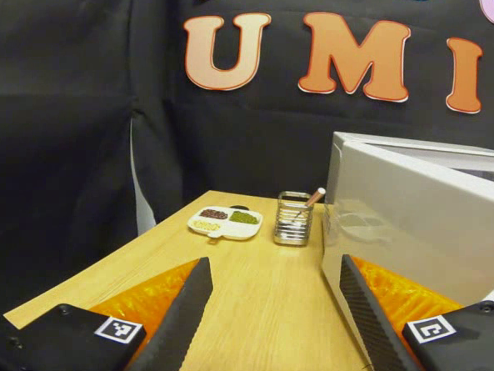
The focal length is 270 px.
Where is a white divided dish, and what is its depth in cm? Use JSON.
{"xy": [229, 229], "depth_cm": 55.6}
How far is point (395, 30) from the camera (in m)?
0.759
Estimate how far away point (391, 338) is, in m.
0.065
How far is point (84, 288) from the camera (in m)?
0.268
